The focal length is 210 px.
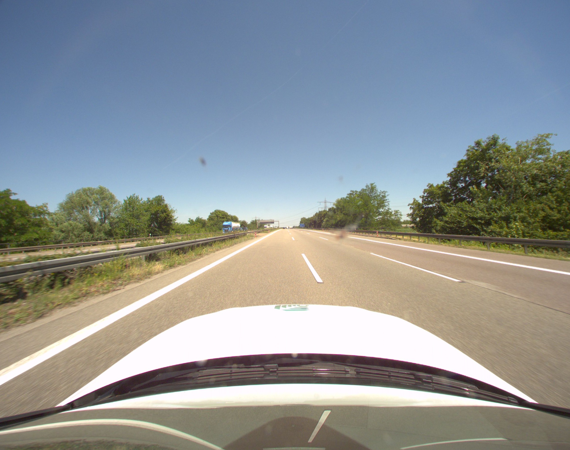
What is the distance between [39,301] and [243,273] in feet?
14.4

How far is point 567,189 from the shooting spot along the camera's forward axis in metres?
16.2

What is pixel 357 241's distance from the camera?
20.2 meters

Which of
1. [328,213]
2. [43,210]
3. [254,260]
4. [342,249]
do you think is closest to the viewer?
[254,260]

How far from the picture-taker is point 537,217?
15.7 metres

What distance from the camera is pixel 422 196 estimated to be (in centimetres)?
3240

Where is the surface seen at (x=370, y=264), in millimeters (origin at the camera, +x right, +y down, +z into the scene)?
(3203, 1552, 8339)

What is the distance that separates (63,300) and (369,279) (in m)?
7.05

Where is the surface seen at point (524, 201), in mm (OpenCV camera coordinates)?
(19571, -1800, 17747)

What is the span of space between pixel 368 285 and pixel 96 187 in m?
55.4

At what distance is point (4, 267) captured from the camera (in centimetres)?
415

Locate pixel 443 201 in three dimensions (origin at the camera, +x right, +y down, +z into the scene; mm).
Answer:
(20085, -2909, 27704)

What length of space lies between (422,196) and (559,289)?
3137 centimetres

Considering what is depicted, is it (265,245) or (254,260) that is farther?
(265,245)

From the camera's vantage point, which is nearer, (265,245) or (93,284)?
(93,284)

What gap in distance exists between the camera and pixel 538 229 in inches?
656

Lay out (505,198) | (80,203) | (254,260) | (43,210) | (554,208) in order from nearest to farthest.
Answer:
(254,260) < (554,208) < (505,198) < (43,210) < (80,203)

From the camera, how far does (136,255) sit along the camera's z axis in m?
7.85

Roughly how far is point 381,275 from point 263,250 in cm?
844

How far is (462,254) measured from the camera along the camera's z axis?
421 inches

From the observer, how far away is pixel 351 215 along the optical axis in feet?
207

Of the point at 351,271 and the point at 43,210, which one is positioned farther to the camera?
the point at 43,210

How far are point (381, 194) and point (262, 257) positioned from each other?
58004 millimetres
